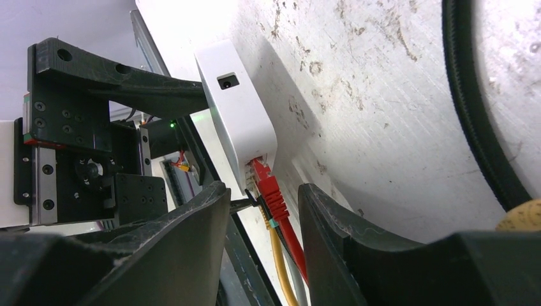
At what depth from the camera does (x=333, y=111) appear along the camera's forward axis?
0.444ft

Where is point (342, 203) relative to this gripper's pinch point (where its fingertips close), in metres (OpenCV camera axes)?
(0.044, 0.010, 0.003)

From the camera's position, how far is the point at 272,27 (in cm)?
15.7

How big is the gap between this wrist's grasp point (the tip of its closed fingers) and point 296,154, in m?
0.04

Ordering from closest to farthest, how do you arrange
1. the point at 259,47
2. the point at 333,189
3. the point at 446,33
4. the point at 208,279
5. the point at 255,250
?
1. the point at 446,33
2. the point at 208,279
3. the point at 333,189
4. the point at 259,47
5. the point at 255,250

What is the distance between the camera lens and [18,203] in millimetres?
149

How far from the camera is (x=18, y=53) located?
528mm

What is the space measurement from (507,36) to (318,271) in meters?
0.09

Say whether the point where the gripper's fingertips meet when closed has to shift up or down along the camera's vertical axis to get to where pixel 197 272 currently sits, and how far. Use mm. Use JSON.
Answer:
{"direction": "down", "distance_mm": 19}

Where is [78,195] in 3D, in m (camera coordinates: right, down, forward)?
(-0.122, 0.028, 0.176)

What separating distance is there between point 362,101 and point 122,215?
0.17m

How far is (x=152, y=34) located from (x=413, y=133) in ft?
1.61

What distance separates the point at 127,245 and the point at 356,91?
101 mm

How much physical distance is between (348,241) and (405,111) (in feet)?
0.19

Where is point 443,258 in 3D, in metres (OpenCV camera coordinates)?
(0.022, 0.013, 0.035)

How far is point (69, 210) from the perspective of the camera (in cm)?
16.8

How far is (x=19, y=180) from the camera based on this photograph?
152 millimetres

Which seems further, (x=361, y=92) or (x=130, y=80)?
(x=130, y=80)

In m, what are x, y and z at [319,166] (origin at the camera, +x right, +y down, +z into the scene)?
(0.030, 0.008, 0.160)

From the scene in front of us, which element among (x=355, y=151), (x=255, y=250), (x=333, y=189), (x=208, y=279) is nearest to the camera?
(x=208, y=279)

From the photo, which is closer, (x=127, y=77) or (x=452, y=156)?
(x=452, y=156)

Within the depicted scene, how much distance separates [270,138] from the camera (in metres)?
0.14

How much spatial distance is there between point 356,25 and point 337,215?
73 mm

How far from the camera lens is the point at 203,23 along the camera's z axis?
247 mm

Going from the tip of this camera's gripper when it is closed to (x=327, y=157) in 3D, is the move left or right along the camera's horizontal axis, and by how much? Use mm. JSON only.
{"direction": "right", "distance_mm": 35}

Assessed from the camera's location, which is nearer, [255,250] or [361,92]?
[361,92]

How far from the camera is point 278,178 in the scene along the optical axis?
0.706 ft
